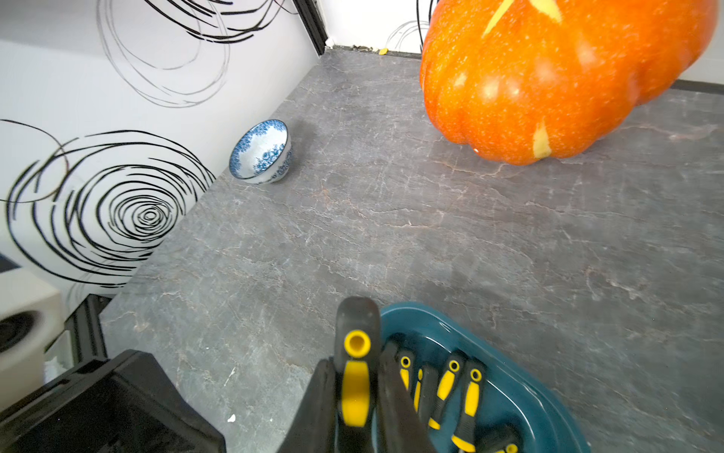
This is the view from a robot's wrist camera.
Input: I'm wondering how far the spot at (x=537, y=68) is from the spot at (x=599, y=248). In inches, please. Return JSON.
Output: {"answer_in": 6.5}
Input: Is the spot at (x=537, y=68) at less than 4.4 inches from the camera? Return JSON.
Output: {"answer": false}
Input: Tell me the distance from the viewpoint to the spot at (x=580, y=380). In inches, please. Return JSON.
Output: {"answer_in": 8.1}
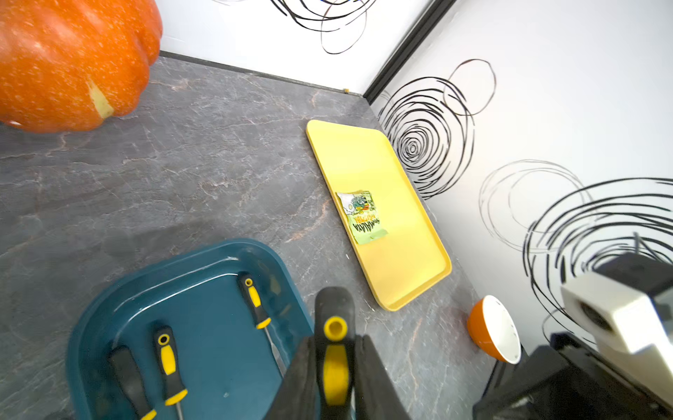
Input: I'm wondering how far the spot at (x=334, y=194) is from the spot at (x=251, y=88). In inches, please. Return JSON.
Output: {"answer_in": 9.9}
Input: Is the spot at (x=251, y=88) at less than 10 inches from the camera? Return JSON.
Output: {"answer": false}
Input: Tell me the distance from the viewpoint to the spot at (x=334, y=194). In inches, please. Return JSON.
Output: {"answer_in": 17.0}
